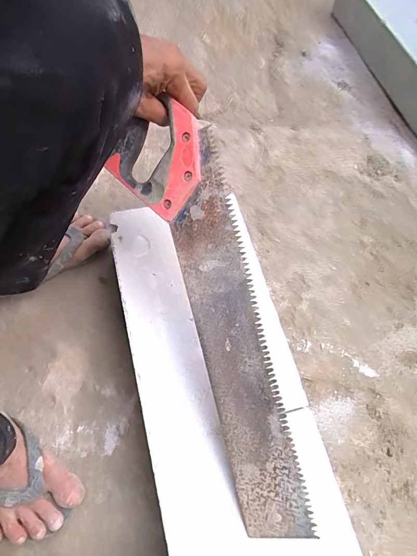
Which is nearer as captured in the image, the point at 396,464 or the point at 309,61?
the point at 396,464

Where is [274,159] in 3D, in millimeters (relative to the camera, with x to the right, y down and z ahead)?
(136, -246, 691)

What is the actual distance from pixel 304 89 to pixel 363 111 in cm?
15.1

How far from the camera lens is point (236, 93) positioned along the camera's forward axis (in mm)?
790

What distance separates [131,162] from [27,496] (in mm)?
414

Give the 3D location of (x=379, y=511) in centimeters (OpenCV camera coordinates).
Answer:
(24.0, 32.7, 46.8)

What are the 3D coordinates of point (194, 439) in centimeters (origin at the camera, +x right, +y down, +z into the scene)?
(-1.6, 18.6, 38.3)

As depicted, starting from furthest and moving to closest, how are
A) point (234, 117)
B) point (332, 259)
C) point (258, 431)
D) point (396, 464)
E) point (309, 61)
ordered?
point (309, 61) > point (234, 117) > point (332, 259) > point (396, 464) > point (258, 431)

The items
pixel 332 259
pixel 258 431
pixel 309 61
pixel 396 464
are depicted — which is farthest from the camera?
pixel 309 61

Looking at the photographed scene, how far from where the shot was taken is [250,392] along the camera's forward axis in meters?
0.353

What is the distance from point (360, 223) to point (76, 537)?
66.7 cm

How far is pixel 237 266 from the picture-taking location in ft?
1.177

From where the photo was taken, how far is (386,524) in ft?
1.514

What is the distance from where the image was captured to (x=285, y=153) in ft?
2.325

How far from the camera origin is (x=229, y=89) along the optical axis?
0.790 metres

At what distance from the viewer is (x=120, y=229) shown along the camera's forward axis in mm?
481

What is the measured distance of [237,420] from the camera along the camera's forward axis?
357mm

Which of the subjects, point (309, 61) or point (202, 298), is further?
point (309, 61)

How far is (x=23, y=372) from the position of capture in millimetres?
490

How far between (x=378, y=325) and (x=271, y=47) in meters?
0.822

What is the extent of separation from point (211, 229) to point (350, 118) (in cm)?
61.4

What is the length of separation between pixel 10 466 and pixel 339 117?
2.914 feet
